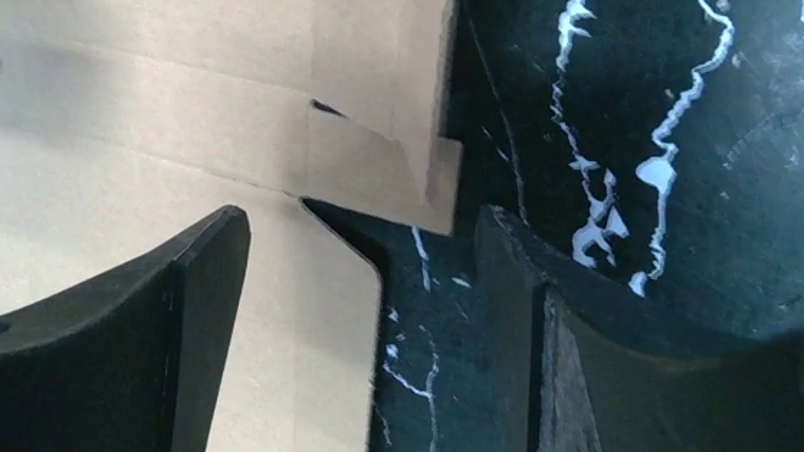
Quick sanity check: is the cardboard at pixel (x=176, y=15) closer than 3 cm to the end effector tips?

nope

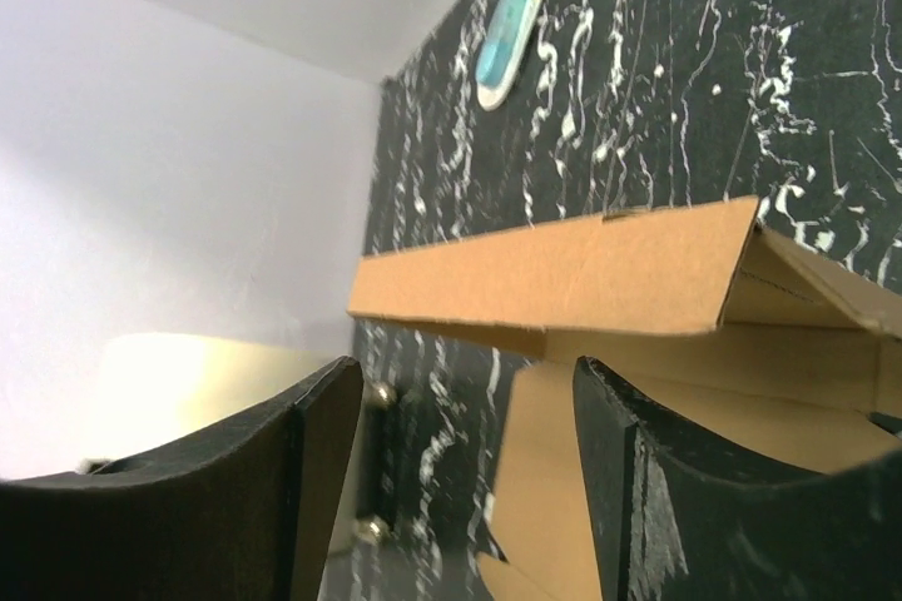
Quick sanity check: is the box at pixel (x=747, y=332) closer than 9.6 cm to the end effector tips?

nope

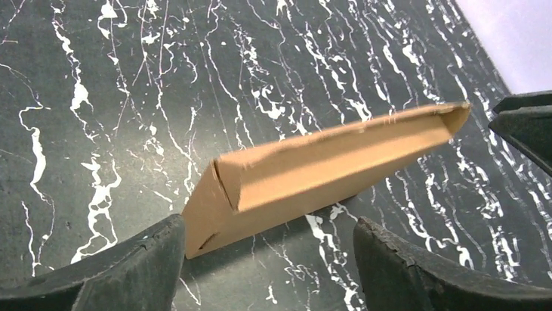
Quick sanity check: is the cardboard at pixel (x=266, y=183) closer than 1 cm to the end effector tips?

nope

